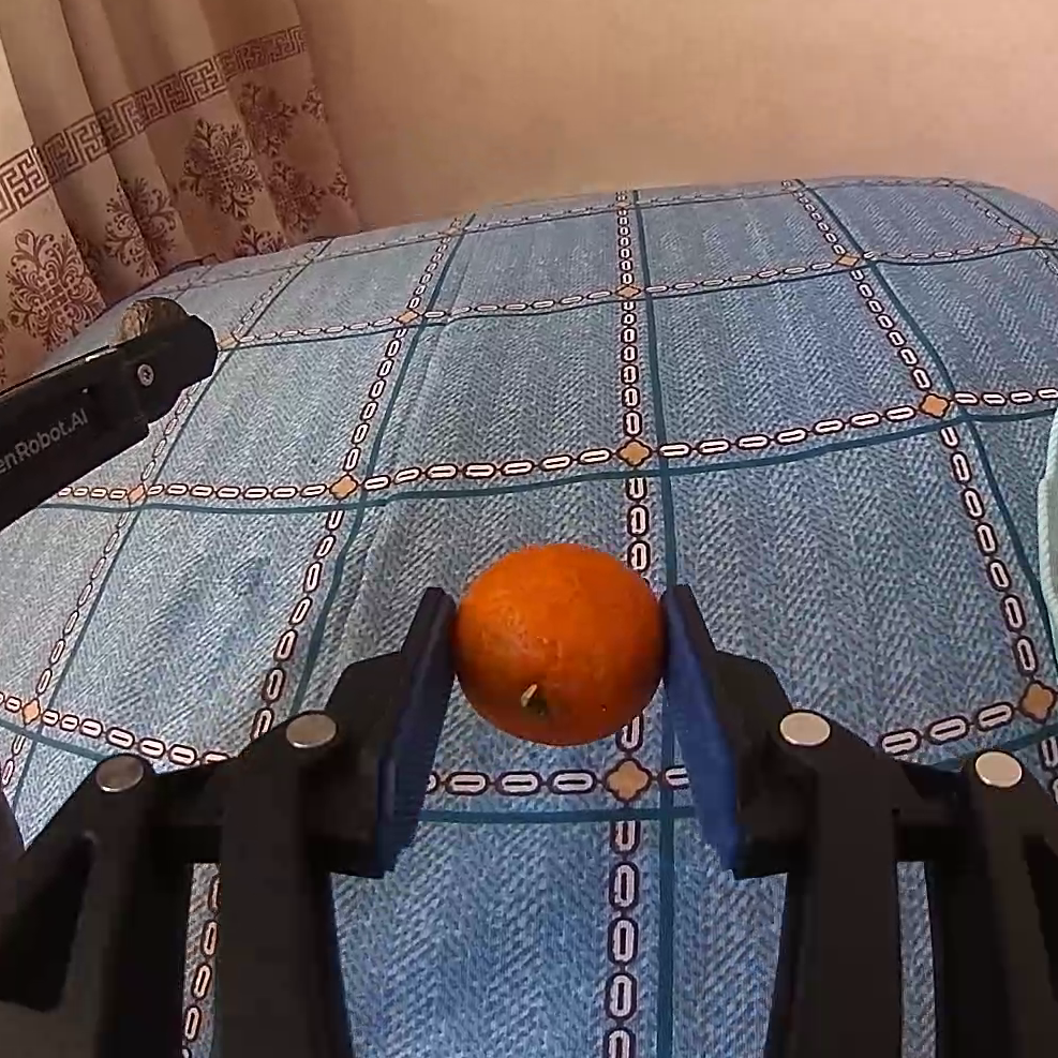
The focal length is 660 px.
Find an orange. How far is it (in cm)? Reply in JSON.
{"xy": [561, 636], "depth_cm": 10.4}
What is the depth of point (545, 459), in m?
0.270
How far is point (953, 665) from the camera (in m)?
0.168
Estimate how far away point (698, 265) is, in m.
0.372
